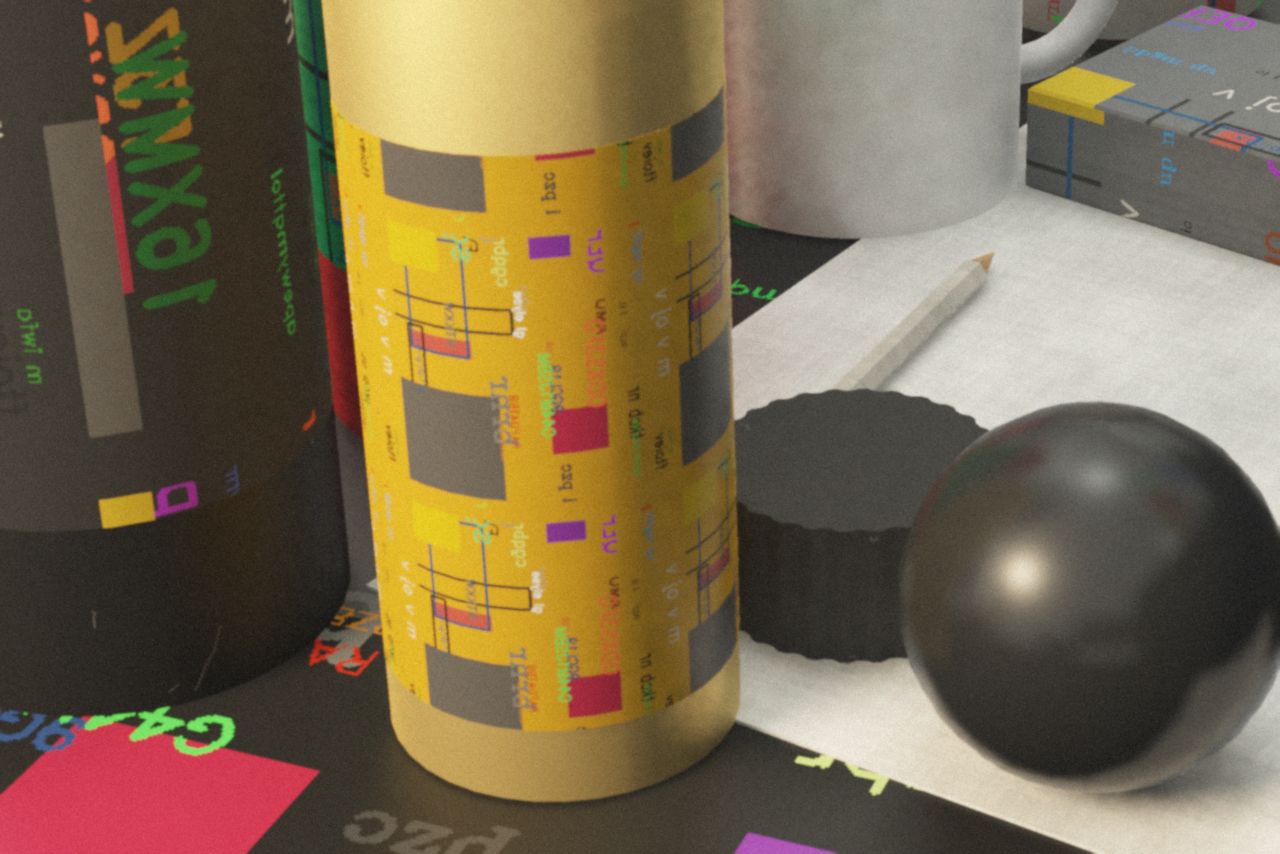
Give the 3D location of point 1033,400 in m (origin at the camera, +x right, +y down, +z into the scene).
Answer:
(0.086, -0.006, 0.615)

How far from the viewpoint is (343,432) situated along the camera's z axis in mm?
616

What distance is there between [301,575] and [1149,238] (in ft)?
0.830

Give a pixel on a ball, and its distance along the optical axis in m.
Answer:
(1093, 597), 0.449 m

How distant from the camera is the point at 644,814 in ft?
1.605

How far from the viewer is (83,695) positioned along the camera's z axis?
20.47 inches

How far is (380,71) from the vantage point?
43.6 cm

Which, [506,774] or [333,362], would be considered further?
[333,362]

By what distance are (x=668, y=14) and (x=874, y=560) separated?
127 mm

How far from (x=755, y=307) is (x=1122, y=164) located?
10.2 cm

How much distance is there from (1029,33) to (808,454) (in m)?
0.298

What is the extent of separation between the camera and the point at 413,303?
0.453m

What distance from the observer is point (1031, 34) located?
802 millimetres

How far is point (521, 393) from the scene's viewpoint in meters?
0.454

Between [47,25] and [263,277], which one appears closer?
[47,25]

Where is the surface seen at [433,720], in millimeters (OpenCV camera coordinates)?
(-36, 52, 495)

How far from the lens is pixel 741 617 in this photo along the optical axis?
537 mm
